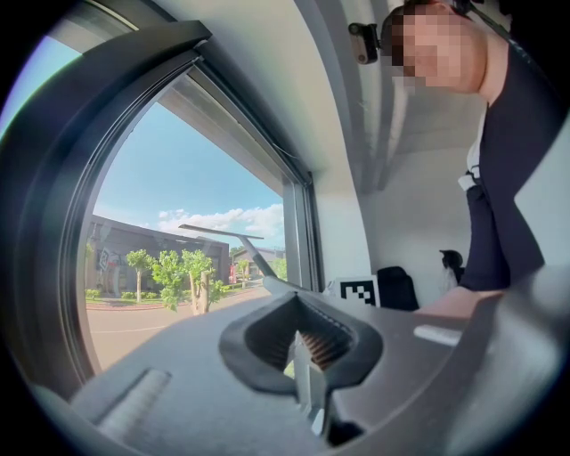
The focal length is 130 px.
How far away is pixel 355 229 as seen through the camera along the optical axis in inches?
26.34

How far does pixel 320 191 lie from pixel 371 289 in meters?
0.709

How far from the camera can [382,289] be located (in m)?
0.999

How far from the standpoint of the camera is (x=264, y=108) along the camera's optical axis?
0.425m

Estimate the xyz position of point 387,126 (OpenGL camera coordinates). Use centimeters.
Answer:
(63.1, 65.1, -64.9)

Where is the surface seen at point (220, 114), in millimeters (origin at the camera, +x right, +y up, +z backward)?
(-241, 381, -349)

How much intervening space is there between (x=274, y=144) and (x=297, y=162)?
18.2 cm

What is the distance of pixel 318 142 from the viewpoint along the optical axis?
0.611 m

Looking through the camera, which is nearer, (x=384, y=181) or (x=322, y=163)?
(x=322, y=163)

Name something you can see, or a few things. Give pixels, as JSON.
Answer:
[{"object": "squeegee", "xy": [243, 239]}]

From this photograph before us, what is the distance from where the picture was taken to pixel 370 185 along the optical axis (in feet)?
4.432

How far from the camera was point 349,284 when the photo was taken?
0.176 metres

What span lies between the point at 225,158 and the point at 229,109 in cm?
19.2

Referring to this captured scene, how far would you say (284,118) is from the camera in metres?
0.475

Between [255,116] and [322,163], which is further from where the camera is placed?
[322,163]

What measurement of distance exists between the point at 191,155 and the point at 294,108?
417mm

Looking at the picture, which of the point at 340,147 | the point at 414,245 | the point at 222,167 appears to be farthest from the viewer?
the point at 414,245

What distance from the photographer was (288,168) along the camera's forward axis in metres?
0.615
